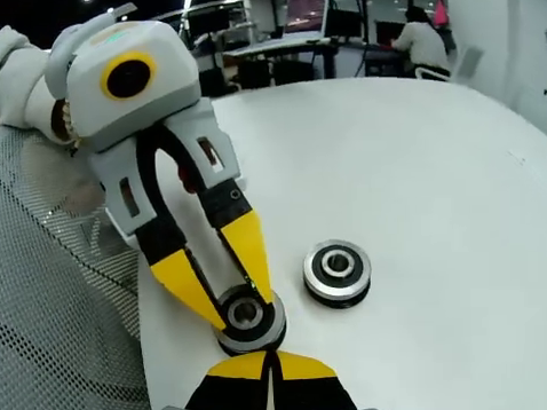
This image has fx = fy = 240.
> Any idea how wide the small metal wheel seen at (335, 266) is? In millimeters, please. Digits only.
40
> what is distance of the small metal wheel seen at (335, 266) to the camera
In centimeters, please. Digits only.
14.2
